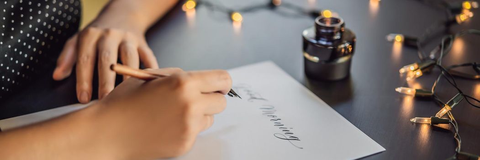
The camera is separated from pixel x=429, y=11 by 943 millimetres.
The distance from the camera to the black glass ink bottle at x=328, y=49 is 767 millimetres.
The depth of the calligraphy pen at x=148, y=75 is 670 millimetres.
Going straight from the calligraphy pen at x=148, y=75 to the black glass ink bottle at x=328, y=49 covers 218 millimetres.
